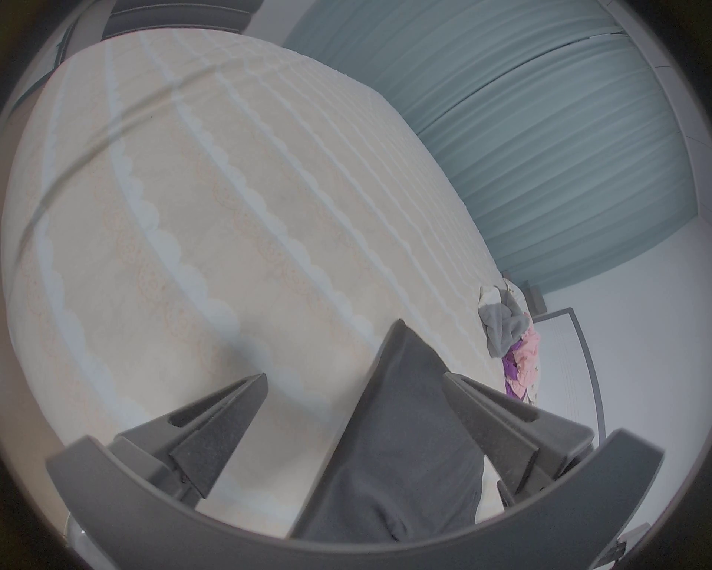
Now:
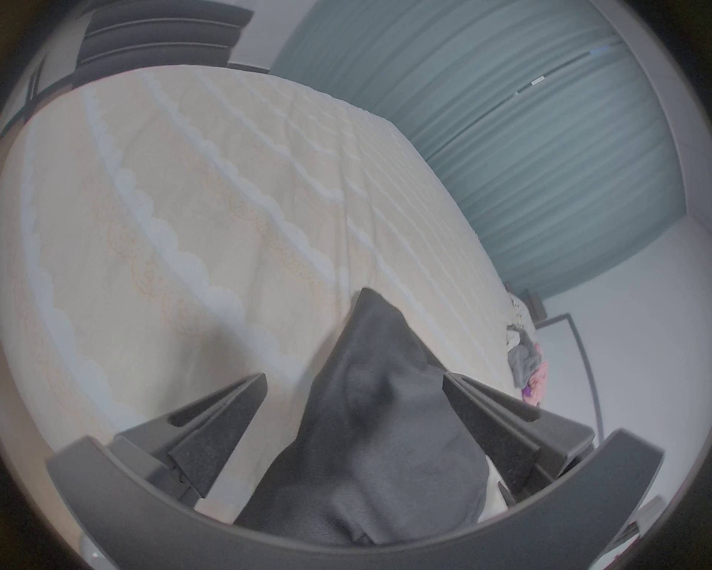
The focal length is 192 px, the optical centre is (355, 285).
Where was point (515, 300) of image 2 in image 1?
[509, 283]
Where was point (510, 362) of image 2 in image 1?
[482, 317]
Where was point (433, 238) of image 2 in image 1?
[353, 129]
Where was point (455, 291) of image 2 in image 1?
[366, 167]
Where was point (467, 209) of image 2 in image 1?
[460, 186]
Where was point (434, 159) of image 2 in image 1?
[426, 132]
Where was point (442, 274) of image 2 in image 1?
[345, 143]
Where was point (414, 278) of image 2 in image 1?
[276, 113]
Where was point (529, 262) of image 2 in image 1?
[528, 249]
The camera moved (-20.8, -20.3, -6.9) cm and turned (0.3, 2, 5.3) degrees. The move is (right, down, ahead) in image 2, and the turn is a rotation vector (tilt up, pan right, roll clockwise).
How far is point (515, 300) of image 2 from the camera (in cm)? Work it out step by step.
In image 1: (509, 283)
Lens distortion: too large to triangulate
Depth by eye: about 124.7 cm
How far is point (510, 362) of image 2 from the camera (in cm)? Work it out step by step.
In image 1: (482, 317)
Lens distortion: too large to triangulate
Depth by eye: about 51.4 cm
